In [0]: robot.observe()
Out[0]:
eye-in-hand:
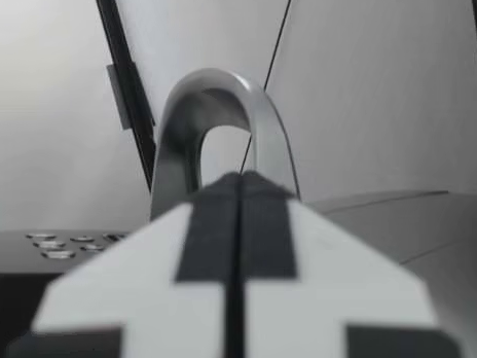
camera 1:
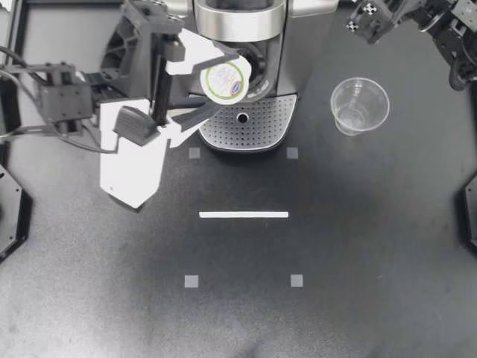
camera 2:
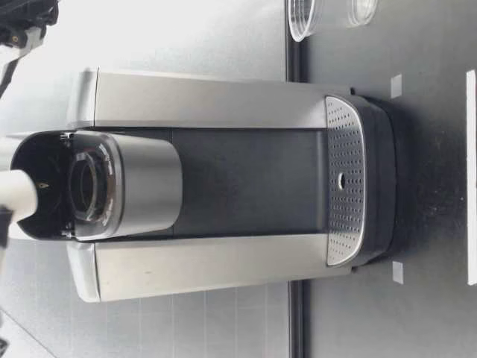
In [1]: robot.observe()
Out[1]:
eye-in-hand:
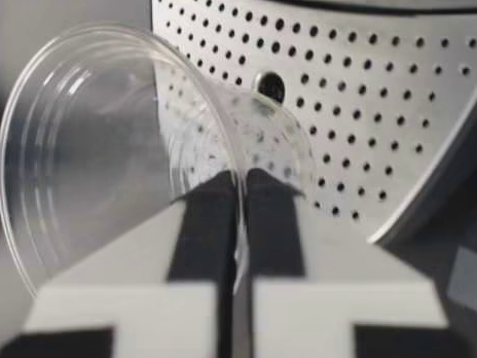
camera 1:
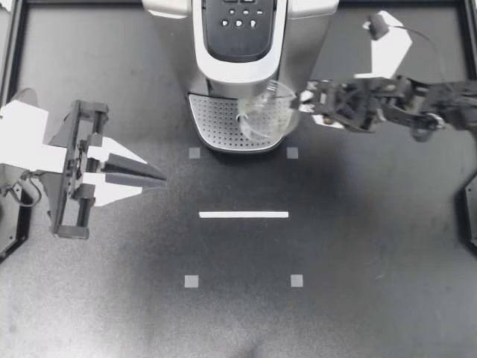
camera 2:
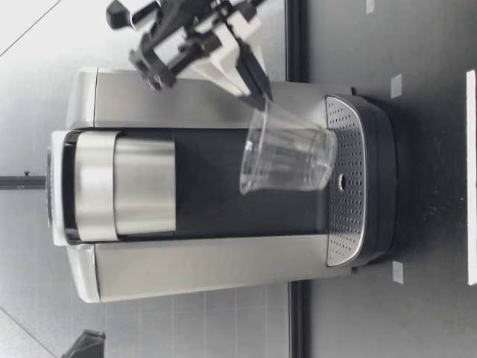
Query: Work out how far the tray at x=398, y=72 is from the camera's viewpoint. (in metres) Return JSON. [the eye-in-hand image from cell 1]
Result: {"value_m": 0.217}
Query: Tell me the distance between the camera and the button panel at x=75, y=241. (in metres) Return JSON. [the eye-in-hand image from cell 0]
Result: {"value_m": 0.231}
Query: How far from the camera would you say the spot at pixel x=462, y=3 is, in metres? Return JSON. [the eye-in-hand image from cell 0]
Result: {"value_m": 0.339}
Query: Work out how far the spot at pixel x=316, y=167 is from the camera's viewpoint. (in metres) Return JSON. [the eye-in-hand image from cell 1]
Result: {"value_m": 0.245}
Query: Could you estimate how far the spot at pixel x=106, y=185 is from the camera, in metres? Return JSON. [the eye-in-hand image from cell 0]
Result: {"value_m": 0.838}
